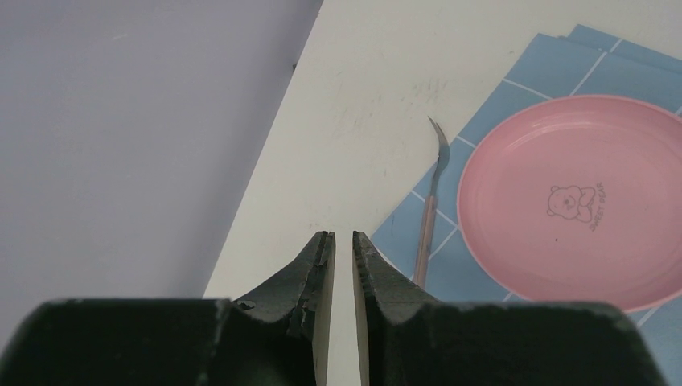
Tell me the distance from the viewpoint to the pink plate at (572,202).
Options: 71.7 cm | 32.9 cm

32.9 cm

How far away does the fork at (429,218) sit from the point where this was shot?
Options: 87.5 cm | 40.1 cm | 190.8 cm | 18.4 cm

40.1 cm

Which is closer: pixel (478,310), pixel (133,149)?
Options: pixel (478,310) | pixel (133,149)

pixel (478,310)

Pixel (312,340) — depth?
Options: 14.8 cm | 6.8 cm

6.8 cm

Checking: how far is pixel (273,350) from my camera right now?
Options: 2.7 cm | 8.8 cm | 4.8 cm

4.8 cm

Could you estimate how far pixel (80,133) is from the camera?
Options: 11.5 cm | 44.5 cm | 22.7 cm

44.5 cm

Pixel (450,97) closer than 20 cm to the lens?
Options: Yes | No

No

If you measured straight from the pink plate at (572,202) to pixel (273,350) with a ruler, what would you get?
Options: 9.8 cm | 36.0 cm | 18.8 cm | 69.0 cm

36.0 cm

